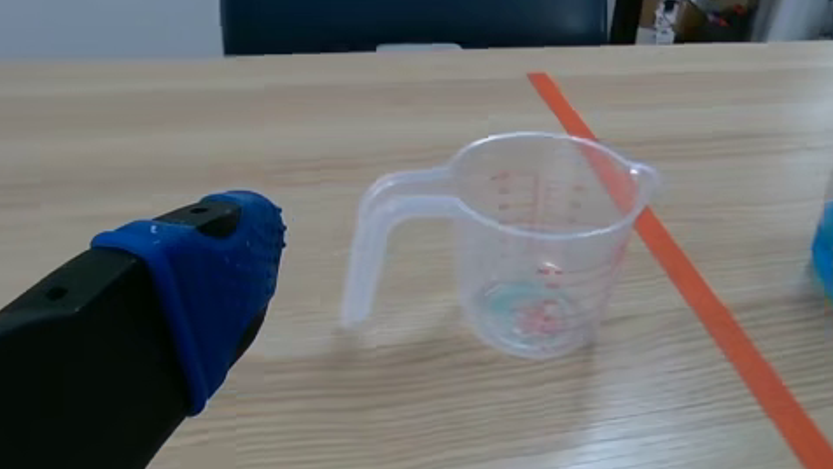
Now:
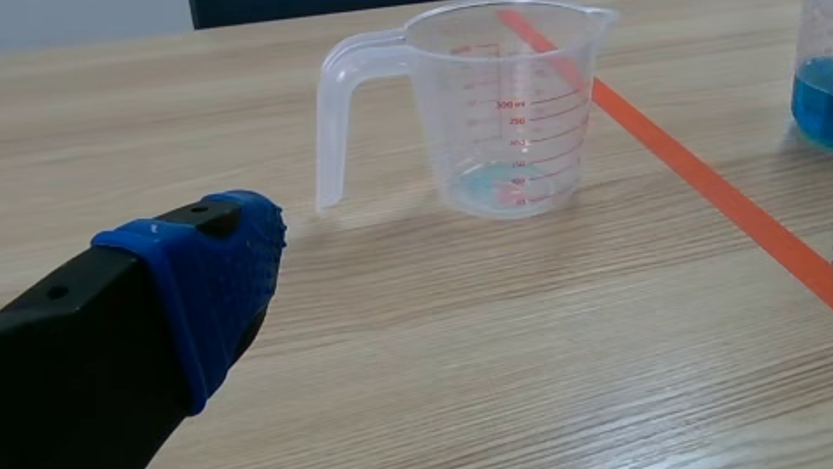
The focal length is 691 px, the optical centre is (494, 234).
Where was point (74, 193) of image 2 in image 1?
hidden
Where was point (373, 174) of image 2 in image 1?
[397, 276]
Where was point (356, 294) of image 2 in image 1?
[375, 433]
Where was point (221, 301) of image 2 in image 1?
on the gripper
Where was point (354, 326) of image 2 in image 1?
out of view
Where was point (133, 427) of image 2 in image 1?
on the gripper
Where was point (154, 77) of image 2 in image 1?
[183, 117]
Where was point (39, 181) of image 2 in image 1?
[66, 243]
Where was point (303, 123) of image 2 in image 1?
[330, 199]
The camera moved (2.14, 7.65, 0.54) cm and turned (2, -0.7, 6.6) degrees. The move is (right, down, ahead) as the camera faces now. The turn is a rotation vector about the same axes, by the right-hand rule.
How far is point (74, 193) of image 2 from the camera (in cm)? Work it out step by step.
In image 1: hidden, so can't triangulate
Depth ≈ 37.1 cm
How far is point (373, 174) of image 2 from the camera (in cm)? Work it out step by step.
In image 1: (397, 276)
Lens distortion: small
With the camera's turn undone = (397, 276) rotated by (-2, 0.7, -6.6) degrees = (412, 311)
Shift in y = 311 - 174 = 137 px
Pixels from centre = 311 - 234 = 77 px
Depth = (focal length · move down - pixels from centre · move ahead) / shift = (691 · 7.65 - 77 · 0.54) / 137 = (5286.15 - 41.58) / 137 = 5244.57 / 137 = 38.3 cm
